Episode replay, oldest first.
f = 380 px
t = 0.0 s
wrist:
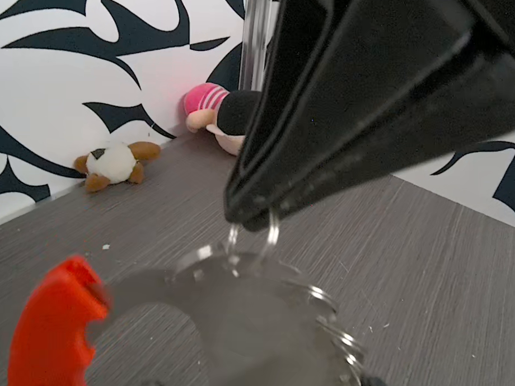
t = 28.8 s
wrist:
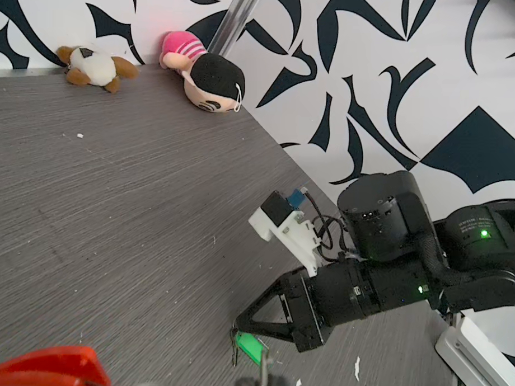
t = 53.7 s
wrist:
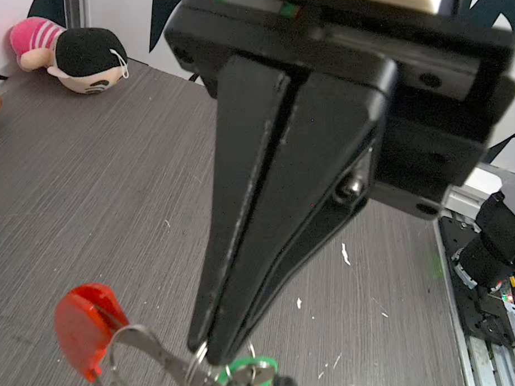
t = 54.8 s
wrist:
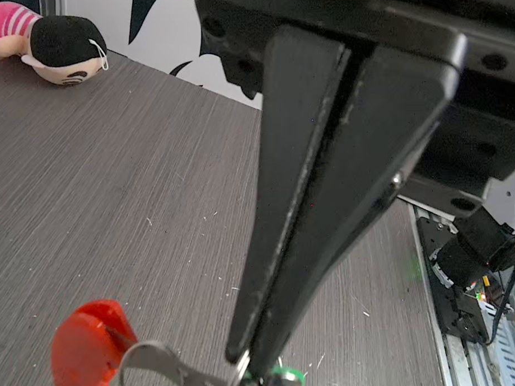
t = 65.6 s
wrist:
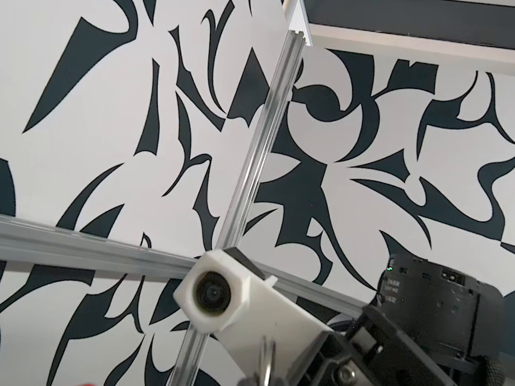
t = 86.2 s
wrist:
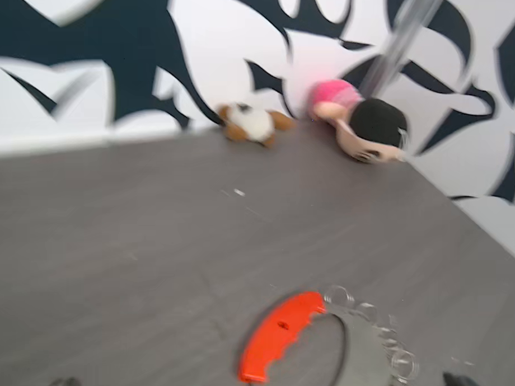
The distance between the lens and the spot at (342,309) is 0.382 m.
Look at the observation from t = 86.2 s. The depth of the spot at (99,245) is 0.329 m.
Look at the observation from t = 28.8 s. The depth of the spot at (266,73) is 0.834 m.
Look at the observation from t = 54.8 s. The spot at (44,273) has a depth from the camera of 0.392 m.
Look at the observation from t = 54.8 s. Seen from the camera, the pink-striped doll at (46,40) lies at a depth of 0.533 m.
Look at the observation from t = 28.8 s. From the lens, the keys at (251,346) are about 0.424 m away.
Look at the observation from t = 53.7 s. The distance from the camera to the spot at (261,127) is 0.100 m.
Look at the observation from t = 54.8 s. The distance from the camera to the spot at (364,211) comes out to 0.087 m.
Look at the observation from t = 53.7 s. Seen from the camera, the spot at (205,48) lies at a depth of 0.113 m.
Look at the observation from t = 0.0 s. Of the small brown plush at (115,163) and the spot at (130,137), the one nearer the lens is the small brown plush at (115,163).
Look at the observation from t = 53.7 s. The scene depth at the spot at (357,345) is 0.445 m.
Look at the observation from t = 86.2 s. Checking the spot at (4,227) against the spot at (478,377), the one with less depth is the spot at (4,227).
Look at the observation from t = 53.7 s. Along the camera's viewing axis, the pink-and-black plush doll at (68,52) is 0.559 m out.
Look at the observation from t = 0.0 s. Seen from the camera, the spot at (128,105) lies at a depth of 0.551 m.
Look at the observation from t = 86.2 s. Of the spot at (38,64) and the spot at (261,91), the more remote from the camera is the spot at (261,91).
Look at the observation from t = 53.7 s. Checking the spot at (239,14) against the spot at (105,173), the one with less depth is the spot at (239,14).
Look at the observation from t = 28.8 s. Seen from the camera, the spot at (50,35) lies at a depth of 0.524 m.
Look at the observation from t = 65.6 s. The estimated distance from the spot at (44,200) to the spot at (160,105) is 0.187 m.
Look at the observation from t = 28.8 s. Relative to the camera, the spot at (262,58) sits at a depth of 0.828 m.
